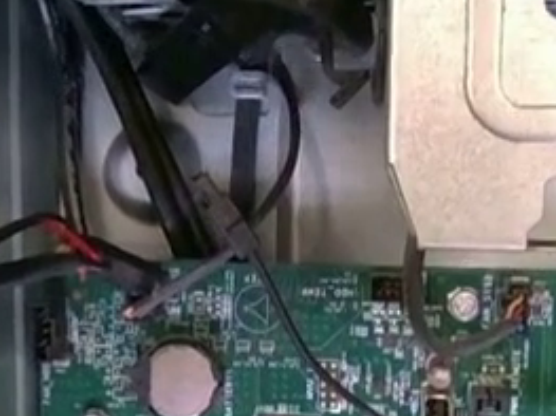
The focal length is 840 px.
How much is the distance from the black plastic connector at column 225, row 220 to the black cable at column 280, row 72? Approx. 69 mm.
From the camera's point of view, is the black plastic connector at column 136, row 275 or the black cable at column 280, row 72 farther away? The black cable.
